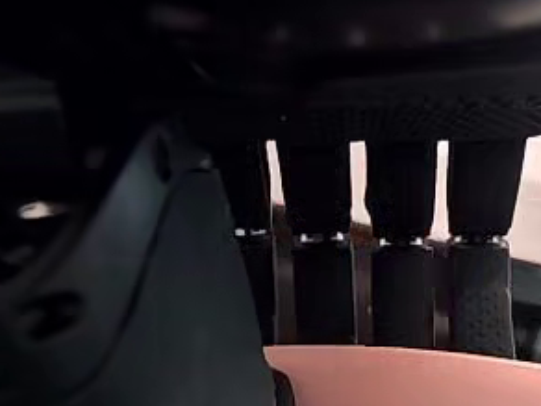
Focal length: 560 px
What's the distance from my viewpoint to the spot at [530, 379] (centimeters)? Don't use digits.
Nine centimetres
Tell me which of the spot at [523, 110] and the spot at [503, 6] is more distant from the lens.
The spot at [523, 110]
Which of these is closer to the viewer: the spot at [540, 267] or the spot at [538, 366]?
The spot at [538, 366]
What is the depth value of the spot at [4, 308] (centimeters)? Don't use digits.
Five centimetres
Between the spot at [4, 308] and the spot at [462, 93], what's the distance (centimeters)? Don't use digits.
Five centimetres
